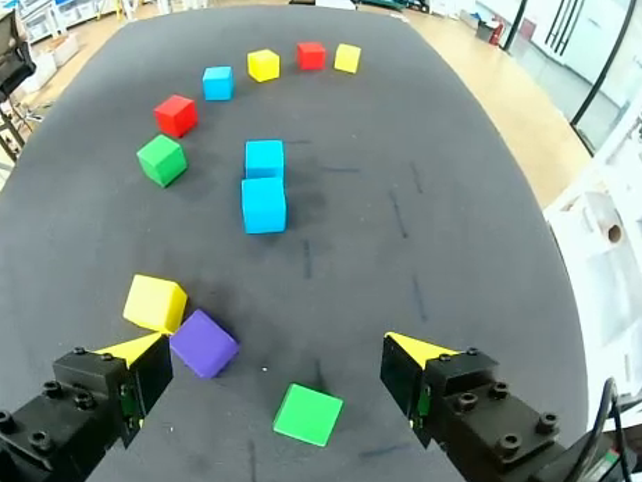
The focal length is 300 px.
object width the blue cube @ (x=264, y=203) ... 0.03 m
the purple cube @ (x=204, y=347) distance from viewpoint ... 0.15 m
